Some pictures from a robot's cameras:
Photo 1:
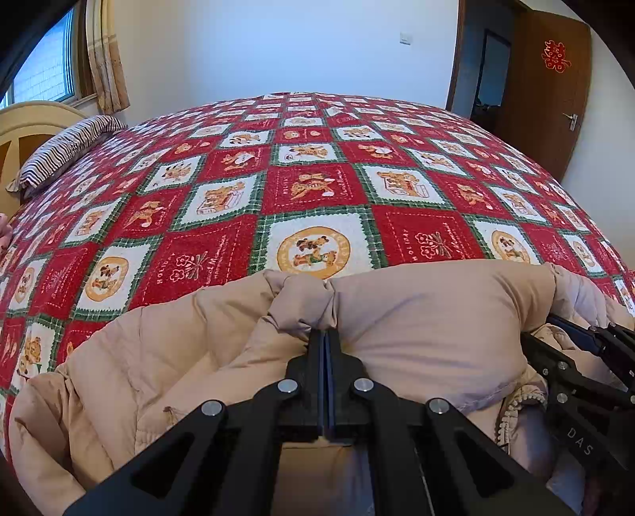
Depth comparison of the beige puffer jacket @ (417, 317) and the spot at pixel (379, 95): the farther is the spot at pixel (379, 95).
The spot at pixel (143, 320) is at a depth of 4.1 in.
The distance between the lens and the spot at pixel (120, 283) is 6.2 in.
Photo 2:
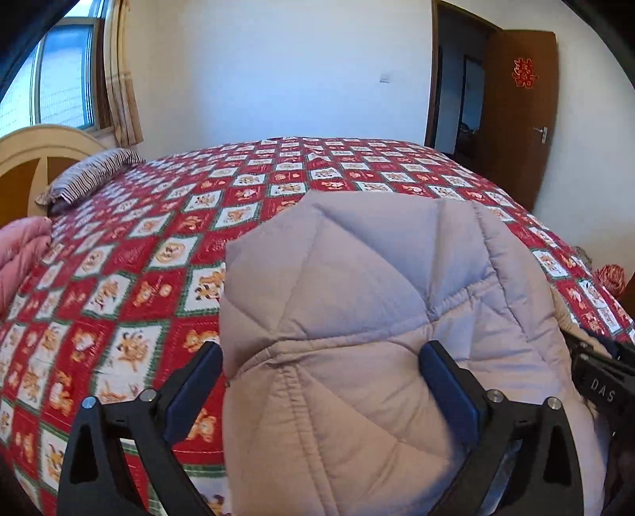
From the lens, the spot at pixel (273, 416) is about 3.0 in away.
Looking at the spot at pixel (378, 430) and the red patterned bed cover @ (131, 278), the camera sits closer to the spot at pixel (378, 430).
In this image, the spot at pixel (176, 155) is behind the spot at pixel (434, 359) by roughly 36.9 in.
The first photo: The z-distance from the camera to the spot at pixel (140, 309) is 4.3 in.
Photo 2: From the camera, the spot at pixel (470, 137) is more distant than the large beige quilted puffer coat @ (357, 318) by 113.5 in.
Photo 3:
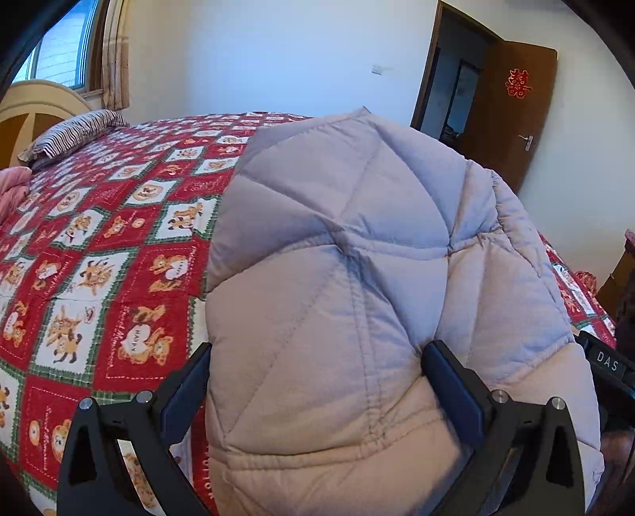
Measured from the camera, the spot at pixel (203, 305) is 6.8 in away.
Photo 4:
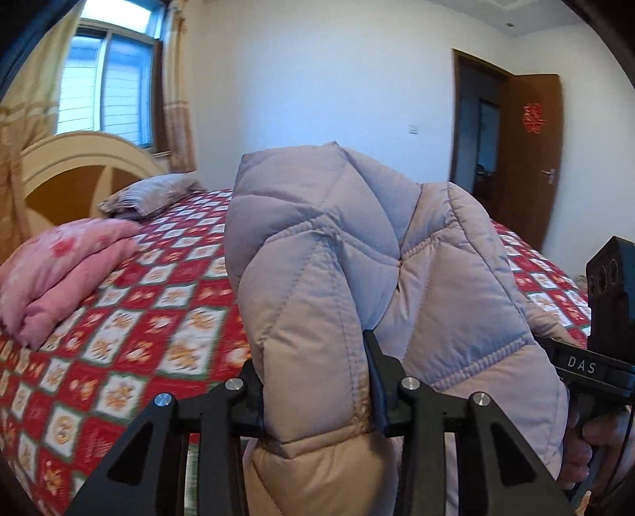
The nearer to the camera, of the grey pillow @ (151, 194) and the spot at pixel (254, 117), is the grey pillow @ (151, 194).
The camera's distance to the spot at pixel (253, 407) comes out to 2.8 in.
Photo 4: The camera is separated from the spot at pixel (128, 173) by 39.6 in.
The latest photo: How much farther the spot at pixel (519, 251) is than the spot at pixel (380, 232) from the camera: 20.1 in.
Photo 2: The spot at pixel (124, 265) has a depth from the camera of 12.0 in.
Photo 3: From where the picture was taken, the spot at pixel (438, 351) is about 3.5 in away.
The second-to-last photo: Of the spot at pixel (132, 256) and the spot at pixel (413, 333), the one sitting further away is the spot at pixel (132, 256).
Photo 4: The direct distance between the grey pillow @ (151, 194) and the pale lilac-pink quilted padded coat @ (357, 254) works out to 47.5 in.
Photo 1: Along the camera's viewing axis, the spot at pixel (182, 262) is 6.8 in out.
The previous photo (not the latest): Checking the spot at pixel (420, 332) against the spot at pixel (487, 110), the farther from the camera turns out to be the spot at pixel (487, 110).
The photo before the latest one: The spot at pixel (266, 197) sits 4.3 in from the camera.
